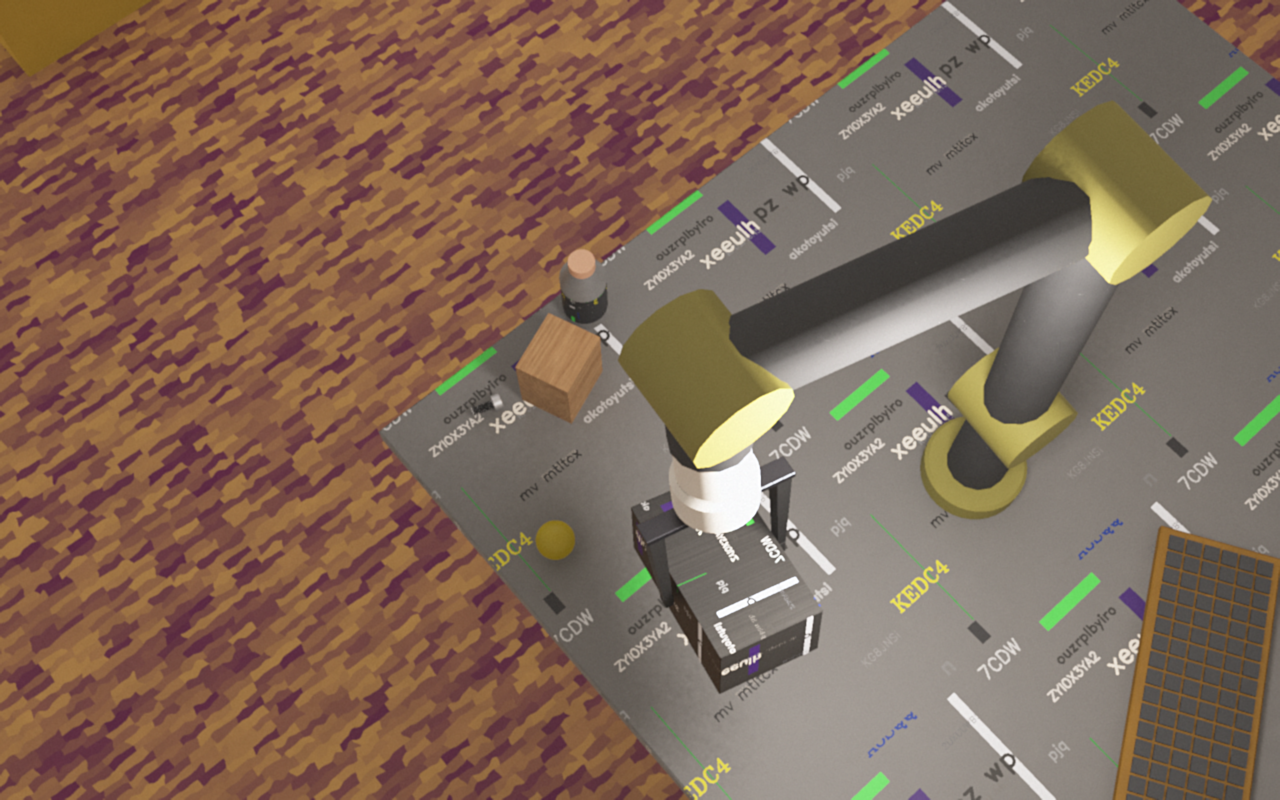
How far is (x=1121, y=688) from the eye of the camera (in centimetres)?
145.2

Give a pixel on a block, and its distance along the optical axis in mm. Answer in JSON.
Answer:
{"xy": [559, 368], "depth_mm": 1501}

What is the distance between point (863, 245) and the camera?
166.2 centimetres

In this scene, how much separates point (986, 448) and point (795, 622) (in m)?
0.380

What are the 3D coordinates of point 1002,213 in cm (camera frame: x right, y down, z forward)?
(24.5, -12.6, 93.2)

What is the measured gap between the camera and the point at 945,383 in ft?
5.217

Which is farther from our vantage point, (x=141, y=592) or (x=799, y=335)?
(x=141, y=592)

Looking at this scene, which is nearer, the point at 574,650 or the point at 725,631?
the point at 725,631

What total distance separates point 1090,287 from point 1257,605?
0.627 meters

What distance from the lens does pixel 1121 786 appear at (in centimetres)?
139.9

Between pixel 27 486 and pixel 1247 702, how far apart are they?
82.12 inches

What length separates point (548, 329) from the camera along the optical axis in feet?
4.985

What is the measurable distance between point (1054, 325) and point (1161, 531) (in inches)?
20.20

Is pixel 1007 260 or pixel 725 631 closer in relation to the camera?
pixel 1007 260

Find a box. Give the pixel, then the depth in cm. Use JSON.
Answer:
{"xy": [735, 597], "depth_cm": 114.1}

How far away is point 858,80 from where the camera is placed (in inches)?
69.13

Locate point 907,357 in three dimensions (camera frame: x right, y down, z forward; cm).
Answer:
(31.0, -4.9, 160.3)

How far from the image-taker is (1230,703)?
1428 millimetres

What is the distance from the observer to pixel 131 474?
2.552m
